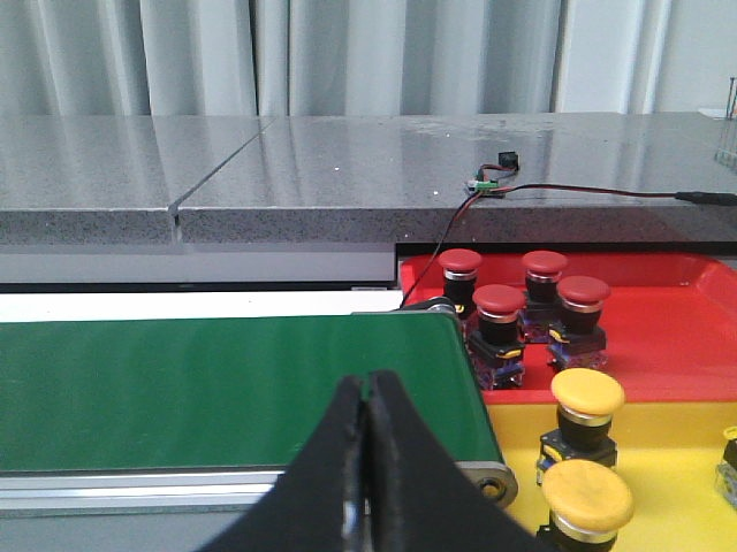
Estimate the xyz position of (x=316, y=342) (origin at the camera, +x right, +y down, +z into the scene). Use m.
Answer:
(-0.032, 0.053, 0.379)

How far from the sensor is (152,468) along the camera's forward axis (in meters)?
0.275

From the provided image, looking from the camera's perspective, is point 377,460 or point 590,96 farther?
point 590,96

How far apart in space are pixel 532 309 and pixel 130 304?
397 mm

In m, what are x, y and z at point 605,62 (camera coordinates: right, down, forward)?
(0.485, -0.404, 1.155)

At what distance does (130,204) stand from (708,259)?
59.3 cm

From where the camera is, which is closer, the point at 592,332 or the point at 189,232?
the point at 592,332

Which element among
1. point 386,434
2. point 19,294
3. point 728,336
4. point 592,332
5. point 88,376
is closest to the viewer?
point 386,434

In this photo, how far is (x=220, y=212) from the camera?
56.5 centimetres

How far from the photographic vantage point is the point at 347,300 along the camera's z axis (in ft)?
1.919

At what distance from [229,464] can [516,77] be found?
1127mm

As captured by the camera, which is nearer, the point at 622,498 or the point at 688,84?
the point at 622,498

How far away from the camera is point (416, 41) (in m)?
1.193

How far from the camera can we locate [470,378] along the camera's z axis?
338mm

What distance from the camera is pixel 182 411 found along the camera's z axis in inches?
12.36

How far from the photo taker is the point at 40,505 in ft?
0.900

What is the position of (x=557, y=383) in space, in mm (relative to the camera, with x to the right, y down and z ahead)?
(109, 68, 320)

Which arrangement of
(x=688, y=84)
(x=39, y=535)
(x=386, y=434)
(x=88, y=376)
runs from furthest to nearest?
(x=688, y=84)
(x=88, y=376)
(x=39, y=535)
(x=386, y=434)

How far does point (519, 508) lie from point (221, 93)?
107.9cm

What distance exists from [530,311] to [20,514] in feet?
1.259

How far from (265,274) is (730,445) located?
17.15 inches

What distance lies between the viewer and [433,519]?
0.067 meters

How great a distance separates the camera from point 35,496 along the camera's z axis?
272 mm
